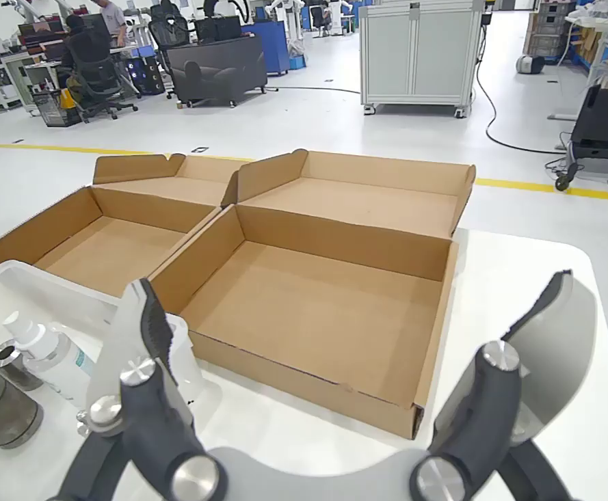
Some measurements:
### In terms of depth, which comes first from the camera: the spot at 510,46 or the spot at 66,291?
the spot at 66,291

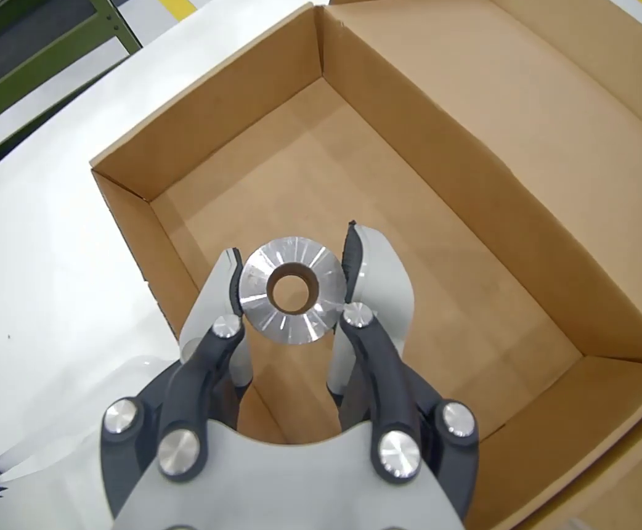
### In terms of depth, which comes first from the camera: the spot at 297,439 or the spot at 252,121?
the spot at 297,439

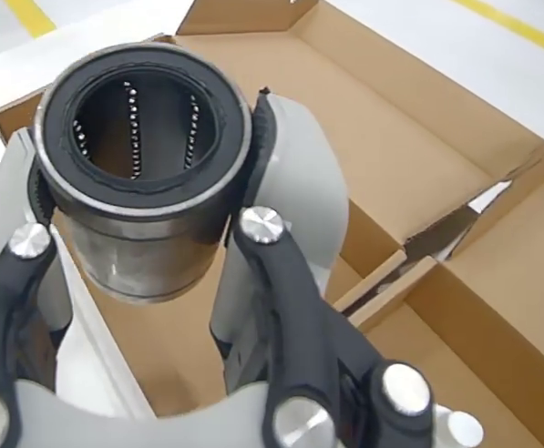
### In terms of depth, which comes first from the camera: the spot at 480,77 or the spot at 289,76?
the spot at 289,76

